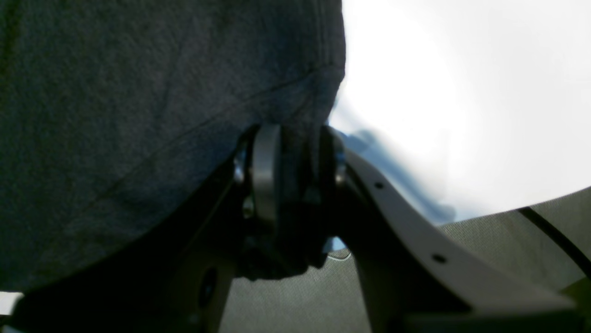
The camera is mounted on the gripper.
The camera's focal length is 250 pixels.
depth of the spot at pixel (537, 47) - 3.6 inches.
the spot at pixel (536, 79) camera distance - 3.7 inches.
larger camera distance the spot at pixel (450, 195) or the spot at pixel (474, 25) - The spot at pixel (450, 195).
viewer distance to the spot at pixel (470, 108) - 3.9 inches.
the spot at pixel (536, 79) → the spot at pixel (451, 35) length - 1.4 inches.
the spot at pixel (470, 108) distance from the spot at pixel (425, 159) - 1.0 inches.
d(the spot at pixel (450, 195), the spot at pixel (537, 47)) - 2.5 inches.
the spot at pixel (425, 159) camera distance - 4.3 inches.
